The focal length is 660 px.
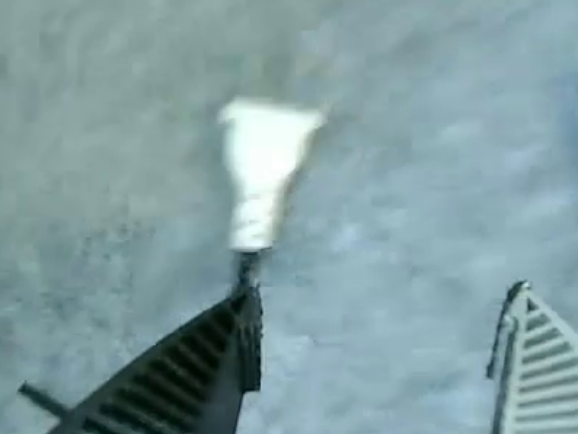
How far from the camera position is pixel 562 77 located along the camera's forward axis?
0.154 meters

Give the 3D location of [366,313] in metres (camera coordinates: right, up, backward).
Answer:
(0.021, -0.026, -0.178)

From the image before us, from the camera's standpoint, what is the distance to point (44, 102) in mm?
176

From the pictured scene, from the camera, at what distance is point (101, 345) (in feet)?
0.637

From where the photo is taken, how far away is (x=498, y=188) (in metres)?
0.163

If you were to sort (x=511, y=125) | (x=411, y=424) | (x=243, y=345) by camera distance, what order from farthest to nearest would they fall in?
(x=411, y=424) → (x=511, y=125) → (x=243, y=345)

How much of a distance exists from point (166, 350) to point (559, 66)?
111 mm

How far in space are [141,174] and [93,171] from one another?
14mm

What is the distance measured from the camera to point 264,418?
0.192 meters

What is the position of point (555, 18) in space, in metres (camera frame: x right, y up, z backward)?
(0.061, 0.045, -0.151)

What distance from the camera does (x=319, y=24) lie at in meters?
0.159

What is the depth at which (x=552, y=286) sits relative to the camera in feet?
0.550

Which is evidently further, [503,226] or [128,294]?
[128,294]

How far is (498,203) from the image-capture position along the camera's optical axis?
0.538 ft

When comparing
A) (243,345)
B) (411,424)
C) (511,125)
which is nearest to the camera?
(243,345)

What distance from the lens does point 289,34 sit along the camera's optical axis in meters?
0.161

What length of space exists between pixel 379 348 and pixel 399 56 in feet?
0.255

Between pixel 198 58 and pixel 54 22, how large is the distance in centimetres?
3.9

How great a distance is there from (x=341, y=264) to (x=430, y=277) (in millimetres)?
23

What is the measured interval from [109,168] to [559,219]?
11.7 cm

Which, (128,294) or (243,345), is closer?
(243,345)

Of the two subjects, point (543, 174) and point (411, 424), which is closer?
point (543, 174)

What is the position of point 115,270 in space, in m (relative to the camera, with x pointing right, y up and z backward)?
(-0.049, -0.015, -0.187)
